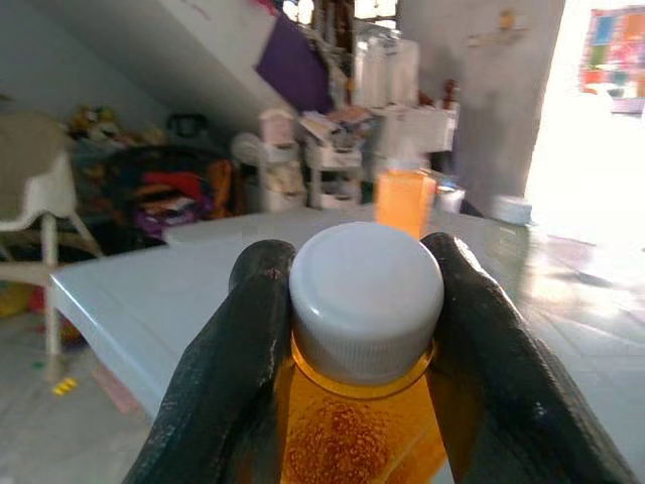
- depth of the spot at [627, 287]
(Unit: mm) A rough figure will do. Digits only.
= 552
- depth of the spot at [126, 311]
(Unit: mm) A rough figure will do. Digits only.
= 424
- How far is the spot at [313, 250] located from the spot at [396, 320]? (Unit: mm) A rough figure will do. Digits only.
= 21
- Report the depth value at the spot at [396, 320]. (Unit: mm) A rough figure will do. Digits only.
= 67
